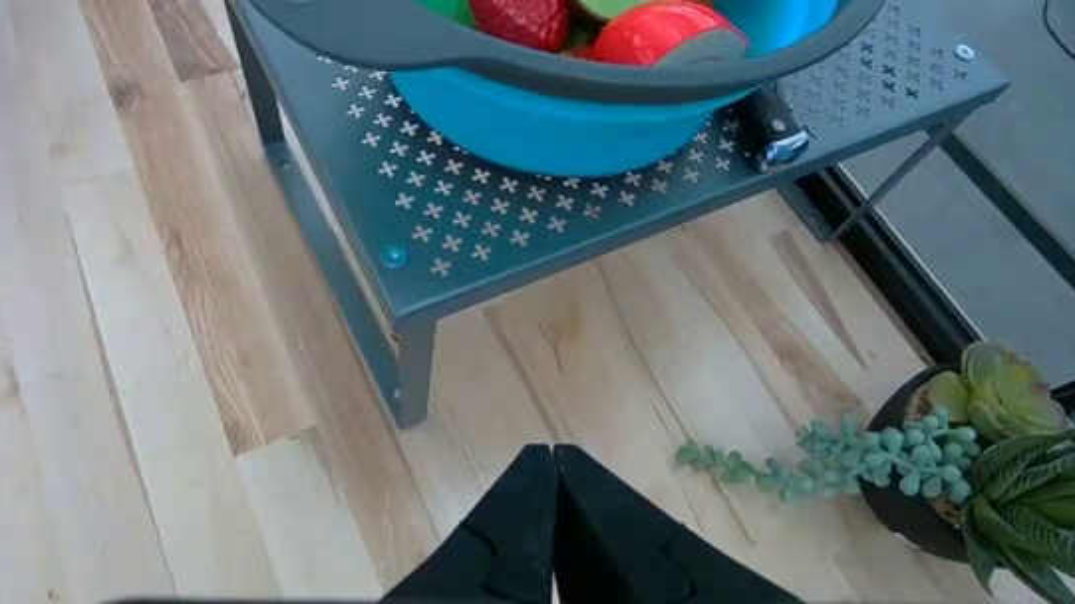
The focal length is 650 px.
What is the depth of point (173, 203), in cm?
39.0
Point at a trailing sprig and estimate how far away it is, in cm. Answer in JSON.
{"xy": [924, 453], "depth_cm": 28.9}
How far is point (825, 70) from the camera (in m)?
0.298
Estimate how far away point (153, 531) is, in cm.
31.2
